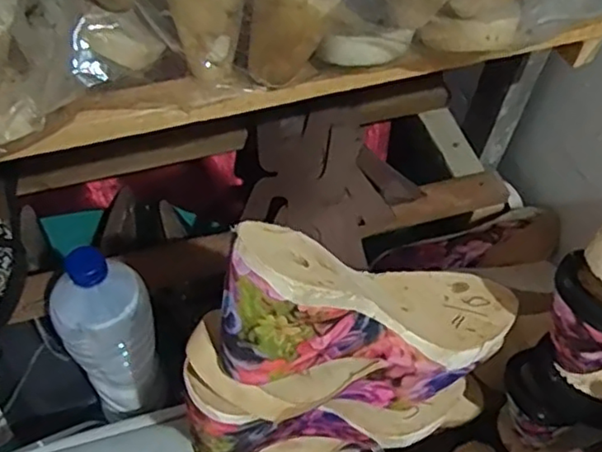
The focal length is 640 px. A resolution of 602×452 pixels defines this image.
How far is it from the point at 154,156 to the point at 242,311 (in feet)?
1.551

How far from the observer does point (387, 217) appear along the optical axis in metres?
0.721

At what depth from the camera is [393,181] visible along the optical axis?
2.455 ft

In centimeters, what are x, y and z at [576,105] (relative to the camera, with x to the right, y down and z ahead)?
(31.3, -13.6, 72.3)

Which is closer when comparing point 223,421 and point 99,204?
point 223,421

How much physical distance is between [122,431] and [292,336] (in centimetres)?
35.8

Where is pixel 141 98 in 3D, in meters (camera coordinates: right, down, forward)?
(-0.116, -0.093, 0.463)

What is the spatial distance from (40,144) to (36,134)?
0.034 feet

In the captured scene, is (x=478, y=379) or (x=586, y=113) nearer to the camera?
(x=478, y=379)

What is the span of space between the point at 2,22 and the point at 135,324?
30.2 cm

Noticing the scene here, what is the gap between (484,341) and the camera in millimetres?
435

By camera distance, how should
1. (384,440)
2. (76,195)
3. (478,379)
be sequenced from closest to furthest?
1. (384,440)
2. (478,379)
3. (76,195)

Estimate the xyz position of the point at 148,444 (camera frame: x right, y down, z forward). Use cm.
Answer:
(-14.6, 20.8, 60.6)

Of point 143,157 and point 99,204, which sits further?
point 99,204

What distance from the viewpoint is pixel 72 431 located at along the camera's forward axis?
616 millimetres

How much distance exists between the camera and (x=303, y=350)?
0.357m

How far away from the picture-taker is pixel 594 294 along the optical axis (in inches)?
15.62

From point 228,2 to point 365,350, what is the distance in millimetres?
240

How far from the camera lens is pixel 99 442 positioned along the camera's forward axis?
0.608 m

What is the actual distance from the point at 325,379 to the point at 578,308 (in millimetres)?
167

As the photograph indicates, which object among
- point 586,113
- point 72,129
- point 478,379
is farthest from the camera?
point 586,113

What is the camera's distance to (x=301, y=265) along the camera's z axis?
33.6 centimetres

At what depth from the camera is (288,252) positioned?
34.1cm
